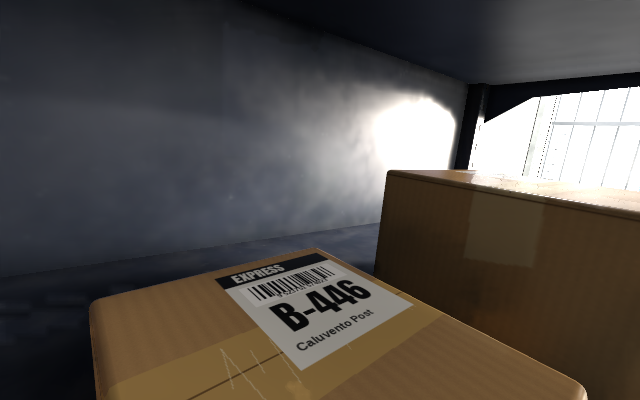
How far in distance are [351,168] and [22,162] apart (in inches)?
18.25

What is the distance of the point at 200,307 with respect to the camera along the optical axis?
0.152 m

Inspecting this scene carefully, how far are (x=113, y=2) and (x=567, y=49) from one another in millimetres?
636

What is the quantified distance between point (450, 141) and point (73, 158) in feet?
2.510

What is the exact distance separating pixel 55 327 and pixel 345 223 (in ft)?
1.486

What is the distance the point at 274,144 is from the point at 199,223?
0.549 ft

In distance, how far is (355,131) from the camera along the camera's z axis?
558 millimetres

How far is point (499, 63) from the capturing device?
1.823 feet

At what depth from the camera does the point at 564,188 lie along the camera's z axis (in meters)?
0.272

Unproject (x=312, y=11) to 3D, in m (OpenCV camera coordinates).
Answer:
(-0.010, -0.262, 0.399)

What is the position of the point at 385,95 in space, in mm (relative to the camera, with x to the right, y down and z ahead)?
(133, -213, 583)

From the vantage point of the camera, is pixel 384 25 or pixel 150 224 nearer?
pixel 150 224

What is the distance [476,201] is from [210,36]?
376 millimetres

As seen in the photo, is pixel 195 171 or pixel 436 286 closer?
pixel 436 286

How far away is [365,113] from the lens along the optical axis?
0.562m

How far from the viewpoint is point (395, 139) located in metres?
0.629

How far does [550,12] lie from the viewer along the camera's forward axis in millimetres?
345

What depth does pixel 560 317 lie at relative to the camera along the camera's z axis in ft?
0.665

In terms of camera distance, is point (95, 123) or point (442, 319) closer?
point (442, 319)

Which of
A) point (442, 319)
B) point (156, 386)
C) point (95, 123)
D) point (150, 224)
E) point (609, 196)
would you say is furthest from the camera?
point (150, 224)

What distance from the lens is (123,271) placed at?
0.343m

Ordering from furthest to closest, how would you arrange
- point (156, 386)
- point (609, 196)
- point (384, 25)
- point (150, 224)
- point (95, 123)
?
point (384, 25)
point (150, 224)
point (95, 123)
point (609, 196)
point (156, 386)

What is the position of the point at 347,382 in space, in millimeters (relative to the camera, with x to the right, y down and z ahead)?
(11, 72, 113)
